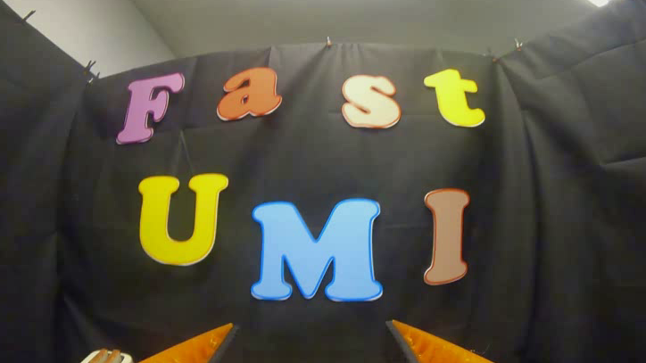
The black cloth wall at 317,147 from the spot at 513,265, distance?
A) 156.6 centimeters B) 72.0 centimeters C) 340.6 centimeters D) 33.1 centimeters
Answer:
B
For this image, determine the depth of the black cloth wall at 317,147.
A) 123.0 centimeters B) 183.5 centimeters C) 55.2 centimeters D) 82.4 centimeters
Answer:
D
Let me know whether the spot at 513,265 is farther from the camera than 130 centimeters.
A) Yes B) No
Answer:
B
